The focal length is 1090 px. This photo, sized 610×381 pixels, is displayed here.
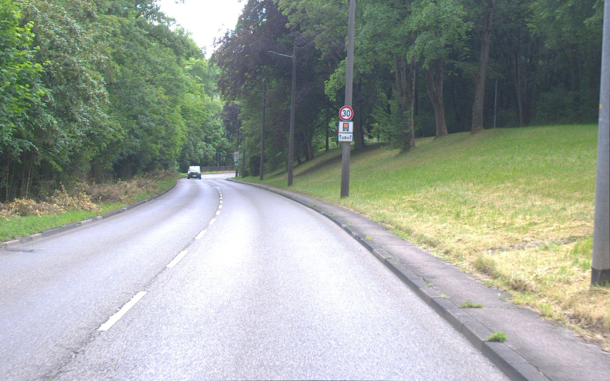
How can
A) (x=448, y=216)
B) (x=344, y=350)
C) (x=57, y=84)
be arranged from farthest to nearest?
1. (x=57, y=84)
2. (x=448, y=216)
3. (x=344, y=350)

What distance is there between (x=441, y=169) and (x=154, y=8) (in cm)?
2727

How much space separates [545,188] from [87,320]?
738 inches

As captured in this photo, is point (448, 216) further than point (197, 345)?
Yes

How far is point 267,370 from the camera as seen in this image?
27.2 ft

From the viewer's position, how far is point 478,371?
27.2 ft

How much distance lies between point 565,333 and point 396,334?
1575 mm

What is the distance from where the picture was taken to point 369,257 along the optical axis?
60.7 ft

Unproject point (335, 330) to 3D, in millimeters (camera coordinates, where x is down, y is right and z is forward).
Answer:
(1347, 310, 10281)

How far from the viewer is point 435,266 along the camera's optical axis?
15.9 meters

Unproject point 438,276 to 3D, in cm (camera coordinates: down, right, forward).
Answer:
(119, 180, 1440)

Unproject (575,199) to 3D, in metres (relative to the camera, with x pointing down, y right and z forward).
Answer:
(0.28, 6.05, 24.17)

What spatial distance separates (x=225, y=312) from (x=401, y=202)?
22938 millimetres

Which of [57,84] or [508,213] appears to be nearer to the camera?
[508,213]

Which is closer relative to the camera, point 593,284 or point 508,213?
point 593,284

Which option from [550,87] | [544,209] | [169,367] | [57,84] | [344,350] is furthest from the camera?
[550,87]

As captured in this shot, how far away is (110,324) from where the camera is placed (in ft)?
34.6

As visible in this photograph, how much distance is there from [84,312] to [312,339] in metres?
2.82

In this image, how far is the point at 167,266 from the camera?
16.4 metres

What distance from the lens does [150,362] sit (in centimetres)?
866

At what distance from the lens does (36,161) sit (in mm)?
37824

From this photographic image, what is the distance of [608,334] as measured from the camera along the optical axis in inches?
384

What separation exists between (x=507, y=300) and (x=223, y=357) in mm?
4226
